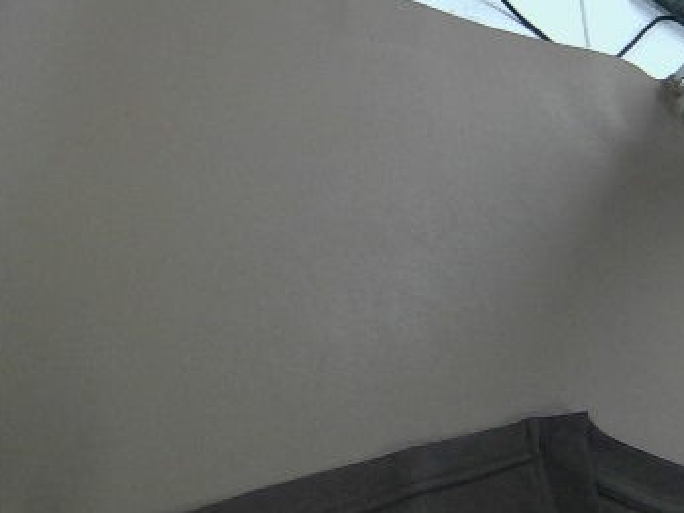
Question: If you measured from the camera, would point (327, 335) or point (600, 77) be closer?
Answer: Point (327, 335).

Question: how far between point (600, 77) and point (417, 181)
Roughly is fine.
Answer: 131 mm.

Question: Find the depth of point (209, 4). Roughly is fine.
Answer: 381 mm.

